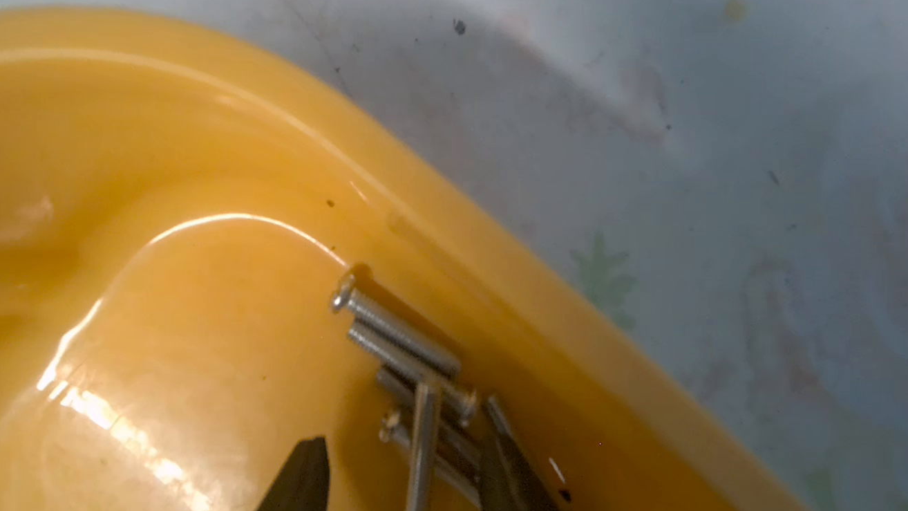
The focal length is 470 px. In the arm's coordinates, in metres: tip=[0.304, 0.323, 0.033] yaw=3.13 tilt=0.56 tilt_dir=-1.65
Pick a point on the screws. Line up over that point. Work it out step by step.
Screws: at (417, 478)
Where the gripper would land: (393, 435)
Error right in the picture ≈ 0.005 m
Error up in the picture ≈ -0.007 m
Picture right, in the arm's axes = (cos(yaw), sin(yaw)) = (cos(3.13), sin(3.13)) = (-1.000, 0.012)
Picture up, in the arm's axes = (-sin(yaw), cos(yaw)) = (-0.012, -1.000)
Move = error right * picture right + error up * picture up = 0.005 * (-1.000, 0.012) + (-0.007) * (-0.012, -1.000) = (-0.005, 0.007) m
New position = tip + move = (0.304, 0.323) + (-0.005, 0.007) = (0.299, 0.330) m
Distance to move = sqrt((-0.005)^2 + 0.007^2) = 0.009 m
Already lined up (within 0.02 m)? 0.009 < 0.02, so yes
